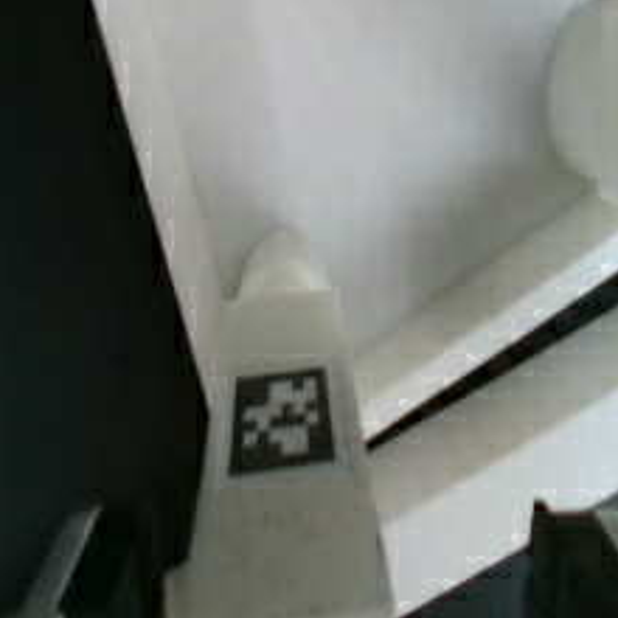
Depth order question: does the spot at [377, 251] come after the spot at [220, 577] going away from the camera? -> yes
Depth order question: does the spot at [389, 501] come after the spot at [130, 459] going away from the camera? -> no
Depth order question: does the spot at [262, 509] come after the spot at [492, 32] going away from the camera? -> no
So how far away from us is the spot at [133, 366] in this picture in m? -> roughly 0.165 metres
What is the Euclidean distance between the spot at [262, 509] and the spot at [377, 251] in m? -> roughly 0.094 metres
